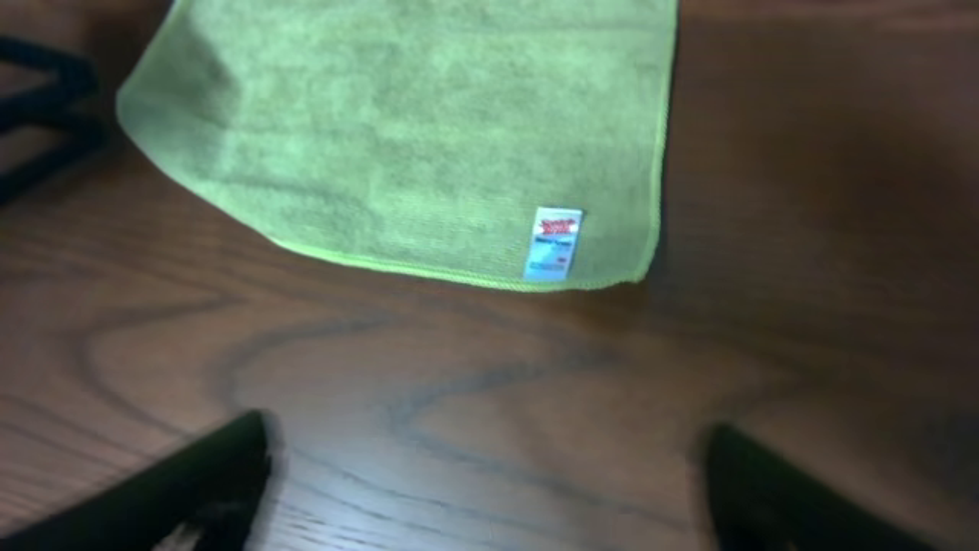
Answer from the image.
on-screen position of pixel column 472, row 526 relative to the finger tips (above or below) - Below.
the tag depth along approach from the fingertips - 156 millimeters.
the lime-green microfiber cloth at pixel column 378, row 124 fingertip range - 215 millimeters.
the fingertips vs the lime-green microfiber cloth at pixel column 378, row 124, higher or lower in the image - Lower.
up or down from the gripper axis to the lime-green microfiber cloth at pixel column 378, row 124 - Up.
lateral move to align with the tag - 34 millimeters to the right.
